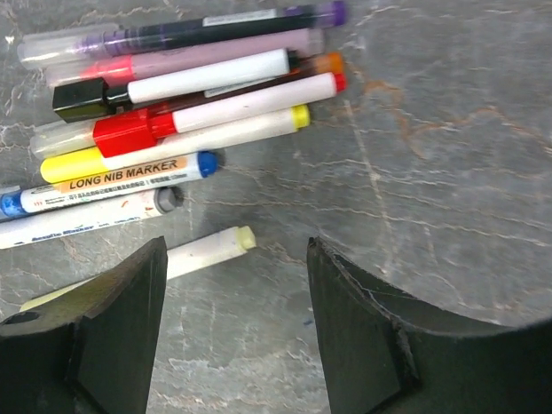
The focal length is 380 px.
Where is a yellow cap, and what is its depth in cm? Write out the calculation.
Location: (77, 164)
Edges: (41, 172), (102, 158)
Apparent size = √((102 − 41)² + (172 − 158)²) = 63 px
True size ≈ 3.0 cm
Depth = focal length × true size ÷ apparent size = 380 × 3.0 ÷ 63 = 18.1 cm
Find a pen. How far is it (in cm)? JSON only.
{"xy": [147, 204], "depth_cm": 17.1}
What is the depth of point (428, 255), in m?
0.18
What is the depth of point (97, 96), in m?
0.16
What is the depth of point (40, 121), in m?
0.18
